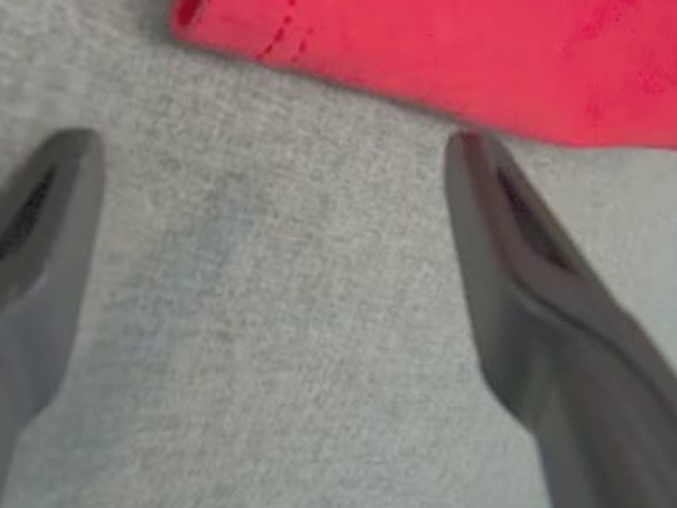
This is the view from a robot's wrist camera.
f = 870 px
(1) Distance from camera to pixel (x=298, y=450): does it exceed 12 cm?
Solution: Yes.
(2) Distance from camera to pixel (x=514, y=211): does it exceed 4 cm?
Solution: Yes.
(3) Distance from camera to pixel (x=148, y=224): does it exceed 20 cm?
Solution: No.
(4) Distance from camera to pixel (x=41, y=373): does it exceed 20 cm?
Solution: No.
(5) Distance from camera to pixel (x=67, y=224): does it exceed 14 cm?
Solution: No.
